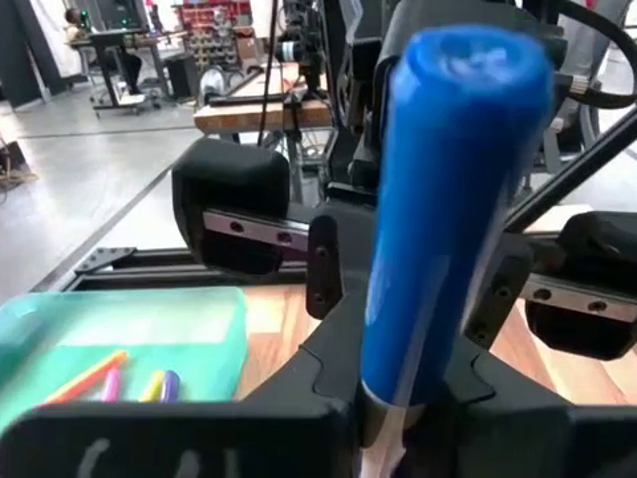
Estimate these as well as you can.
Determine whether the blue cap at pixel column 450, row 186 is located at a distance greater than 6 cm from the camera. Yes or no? no
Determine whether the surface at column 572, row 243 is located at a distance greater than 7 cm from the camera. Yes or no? yes
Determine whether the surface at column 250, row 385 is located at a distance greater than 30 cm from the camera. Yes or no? yes
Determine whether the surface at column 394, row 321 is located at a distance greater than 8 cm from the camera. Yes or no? no
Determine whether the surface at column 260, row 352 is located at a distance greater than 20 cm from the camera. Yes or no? yes
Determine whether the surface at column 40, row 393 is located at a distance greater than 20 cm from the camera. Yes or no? yes
